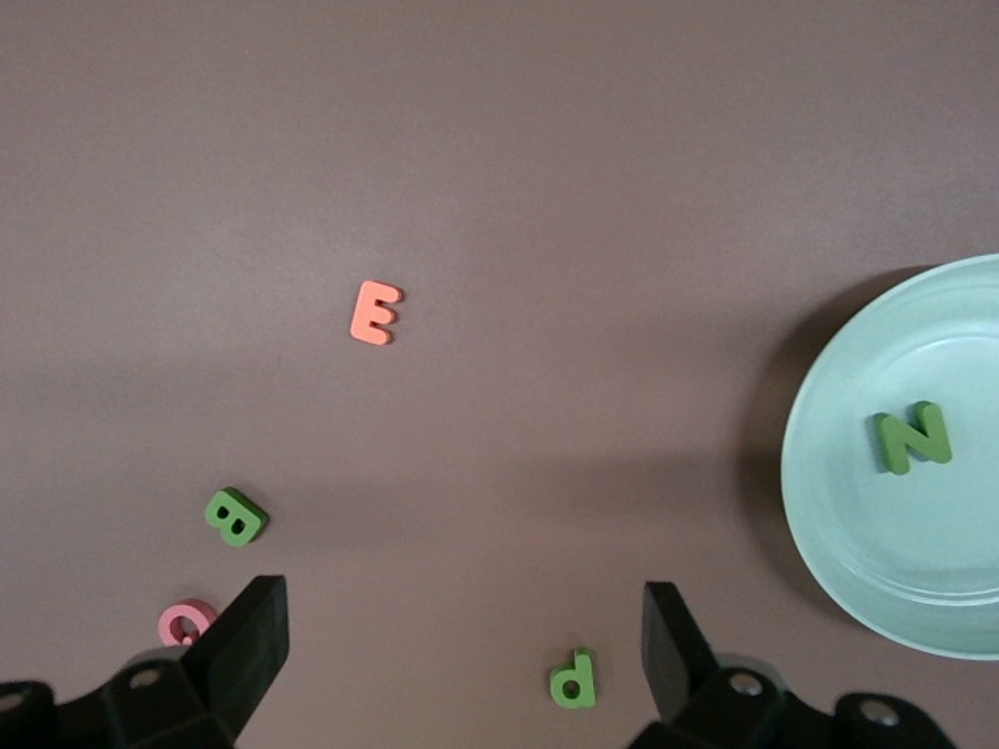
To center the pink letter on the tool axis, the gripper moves 0.183 m to the left and 0.101 m down.
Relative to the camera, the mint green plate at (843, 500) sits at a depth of 0.313 m.
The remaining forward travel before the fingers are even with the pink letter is 0.189 m.
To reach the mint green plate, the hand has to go right.
